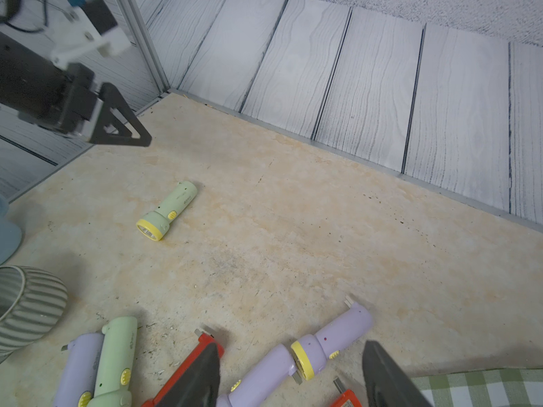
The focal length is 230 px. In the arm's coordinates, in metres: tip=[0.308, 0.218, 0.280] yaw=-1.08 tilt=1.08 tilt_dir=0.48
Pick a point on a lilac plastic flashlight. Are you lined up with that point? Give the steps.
Lilac plastic flashlight: at (343, 325)
Going straight down, the gripper lands at: (292, 375)
Error right in the image ≈ 0.070 m
Error up in the image ≈ 0.054 m
Image right, in the arm's axes = (cos(yaw), sin(yaw)) = (cos(-1.08), sin(-1.08)) = (0.471, -0.882)
Image up, in the arm's axes = (-sin(yaw), cos(yaw)) = (0.882, 0.471)
Move = error right × image right + error up × image up = 0.070 × (0.471, -0.882) + 0.054 × (0.882, 0.471) = (0.081, -0.036) m
New position = tip + move = (0.308, 0.218) + (0.081, -0.036) = (0.389, 0.182) m
Distance to move = √(0.081² + (-0.036)²) = 0.089 m
Lined up (within 0.02 m)? 0.089 ≥ 0.02, so no
